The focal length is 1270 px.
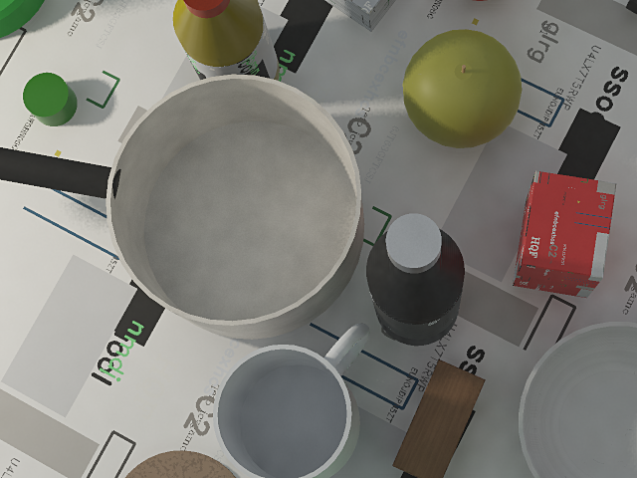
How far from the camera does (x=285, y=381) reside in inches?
35.57

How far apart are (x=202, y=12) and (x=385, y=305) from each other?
217mm

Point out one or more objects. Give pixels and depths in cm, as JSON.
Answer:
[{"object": "cap", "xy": [50, 99], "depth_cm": 93.8}, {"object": "bottle", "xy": [415, 280], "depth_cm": 71.9}]

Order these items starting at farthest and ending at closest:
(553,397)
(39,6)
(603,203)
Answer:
1. (39,6)
2. (553,397)
3. (603,203)

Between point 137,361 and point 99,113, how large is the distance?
0.627 ft

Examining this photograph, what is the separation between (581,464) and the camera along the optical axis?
2.871 ft

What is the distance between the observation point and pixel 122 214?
2.874 feet

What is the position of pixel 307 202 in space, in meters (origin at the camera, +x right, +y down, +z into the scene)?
(-0.008, -0.026, 0.928)

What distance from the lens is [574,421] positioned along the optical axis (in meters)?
0.881

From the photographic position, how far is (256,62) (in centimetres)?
87.8

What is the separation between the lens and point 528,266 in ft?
2.710

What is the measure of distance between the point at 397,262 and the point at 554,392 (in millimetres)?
250

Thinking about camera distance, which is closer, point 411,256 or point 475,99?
point 411,256

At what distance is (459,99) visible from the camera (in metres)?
0.861

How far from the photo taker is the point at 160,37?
0.967 meters

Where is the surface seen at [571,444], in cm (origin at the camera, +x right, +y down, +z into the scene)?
(17.5, 14.2, 87.8)

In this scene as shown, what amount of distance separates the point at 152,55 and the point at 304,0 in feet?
0.400

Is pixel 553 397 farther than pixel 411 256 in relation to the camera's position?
Yes
